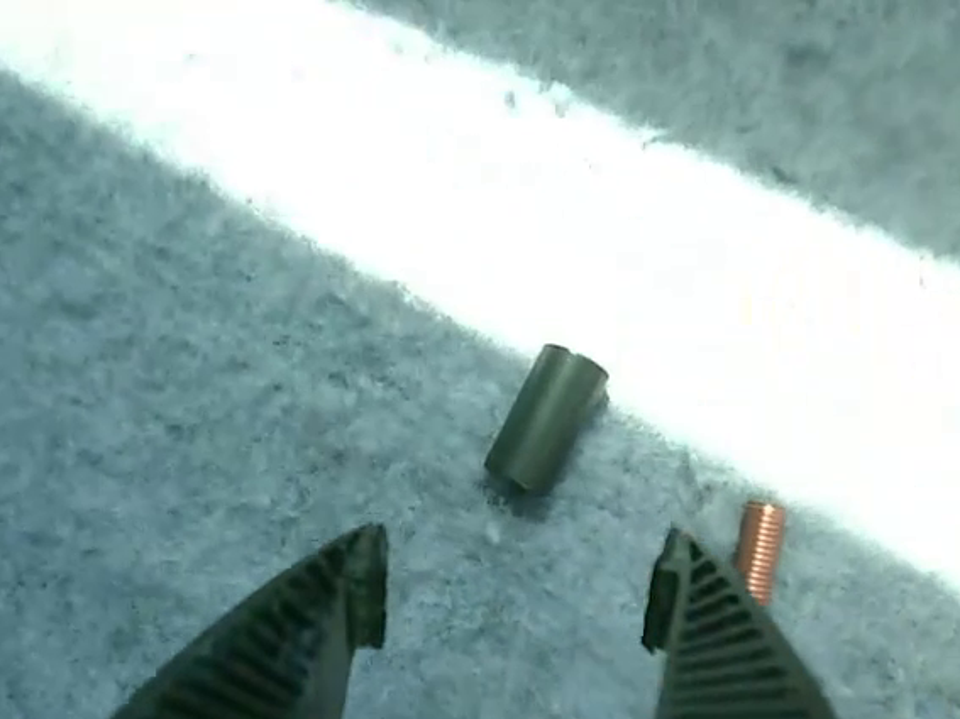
I need the width of the sleeve at column 549, row 422. (in inches)
0.7 in
Report the depth value at the bolt at column 757, row 552.
A: 7.0 in B: 3.3 in C: 4.8 in D: 10.3 in
A
What's the span of the sleeve at column 549, row 422 along its longest direction?
A: 0.8 in B: 1.3 in
B
